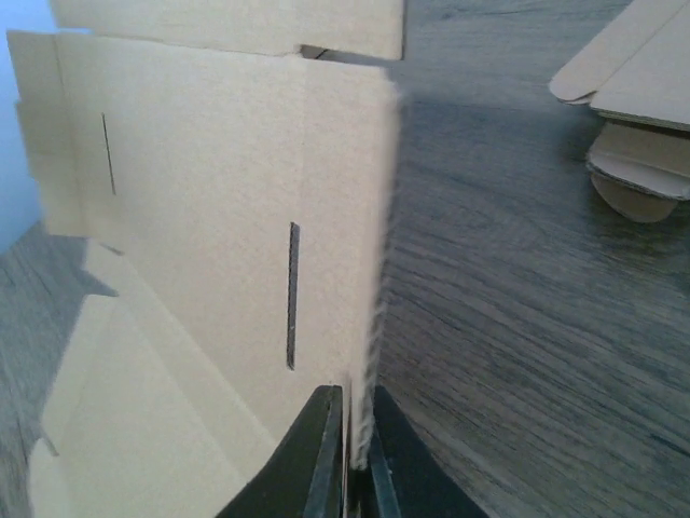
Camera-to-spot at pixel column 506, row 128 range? 31.6 centimetres
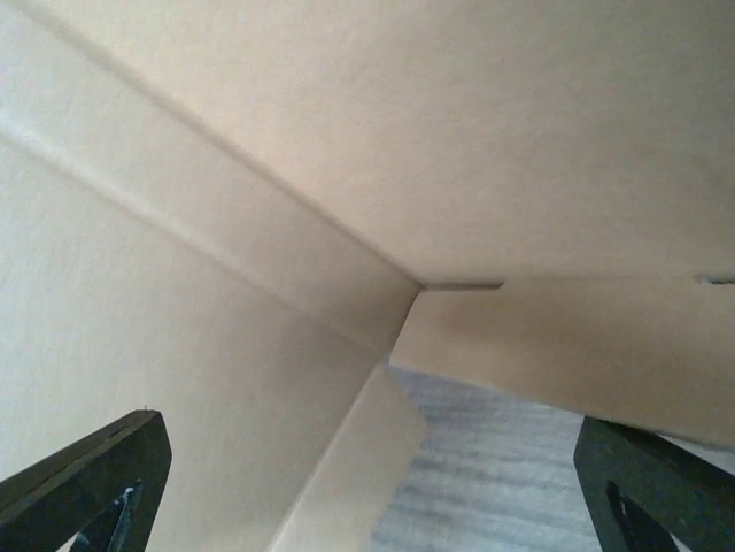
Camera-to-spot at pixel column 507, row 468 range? 20.7 centimetres
